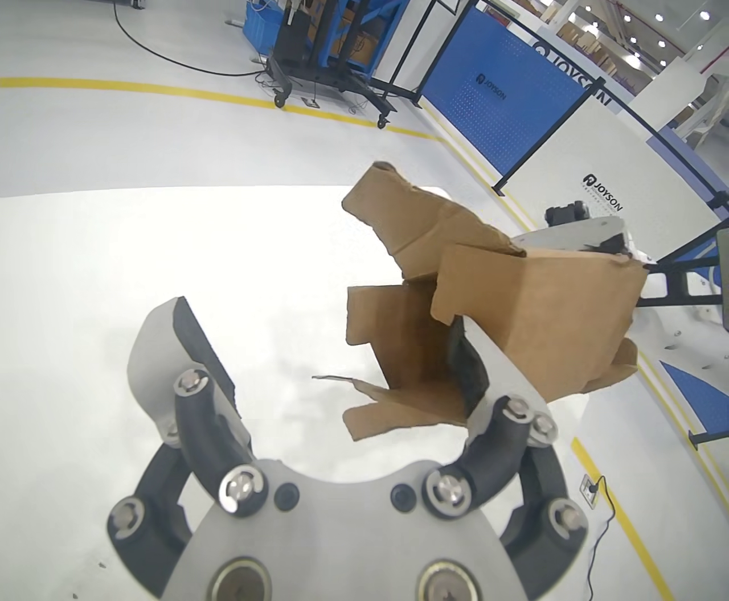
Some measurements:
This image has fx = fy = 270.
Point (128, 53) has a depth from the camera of 1.4 m.
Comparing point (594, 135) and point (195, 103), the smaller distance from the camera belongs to point (195, 103).
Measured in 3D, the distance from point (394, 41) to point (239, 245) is 3.4 m.
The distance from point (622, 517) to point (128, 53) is 3.7 m.
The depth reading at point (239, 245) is 0.3 m.
